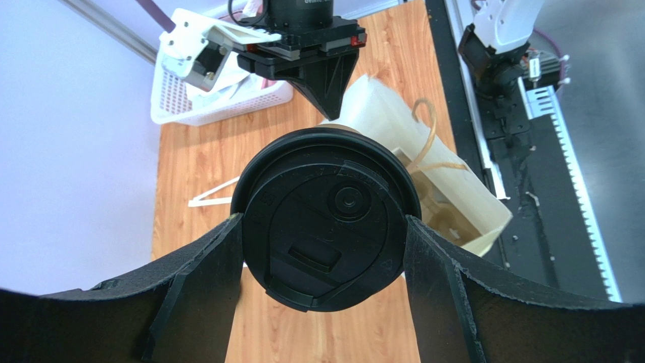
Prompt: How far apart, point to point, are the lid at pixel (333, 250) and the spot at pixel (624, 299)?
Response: 52.1 centimeters.

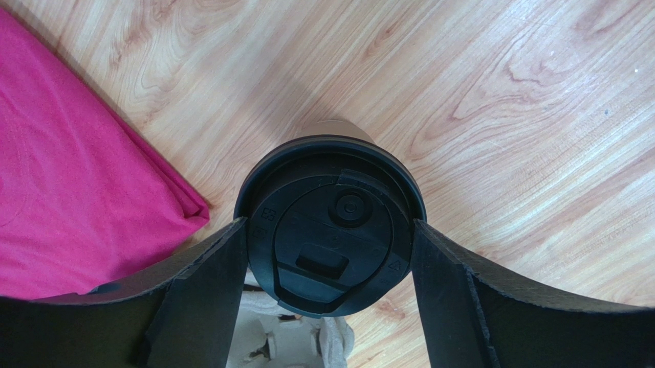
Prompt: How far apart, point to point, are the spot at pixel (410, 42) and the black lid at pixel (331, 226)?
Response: 13.0 centimeters.

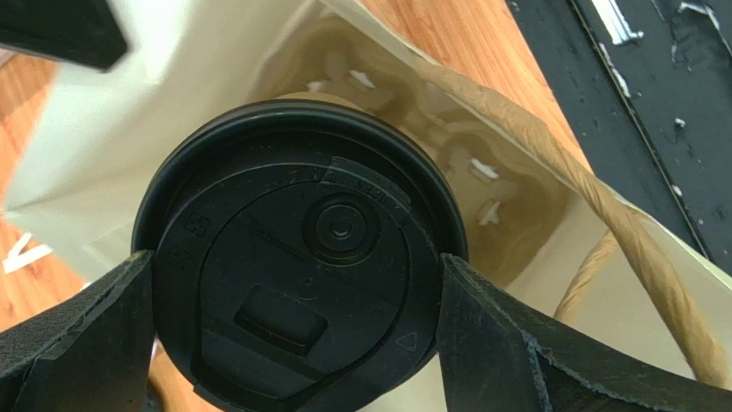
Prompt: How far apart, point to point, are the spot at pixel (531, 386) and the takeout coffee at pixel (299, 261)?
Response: 6.4 centimeters.

